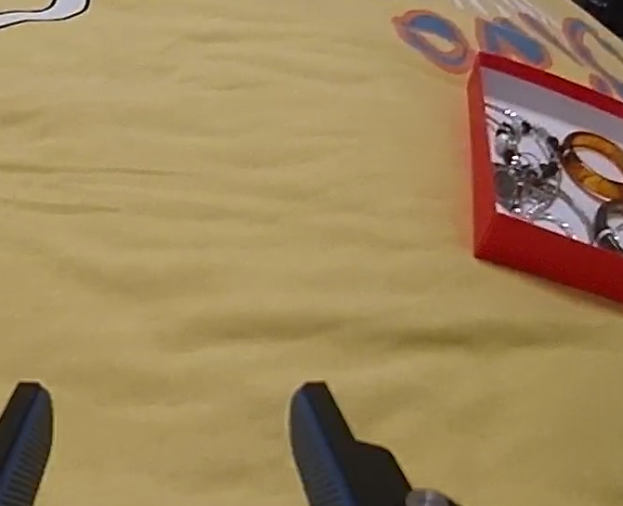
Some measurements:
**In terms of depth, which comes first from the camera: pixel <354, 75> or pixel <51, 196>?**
Pixel <51, 196> is closer to the camera.

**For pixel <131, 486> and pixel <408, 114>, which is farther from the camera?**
I'd go with pixel <408, 114>.

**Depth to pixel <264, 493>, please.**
Looks like 21.9 cm.

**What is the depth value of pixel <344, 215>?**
Approximately 33.5 cm.

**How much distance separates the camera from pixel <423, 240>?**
33.4 cm, roughly.

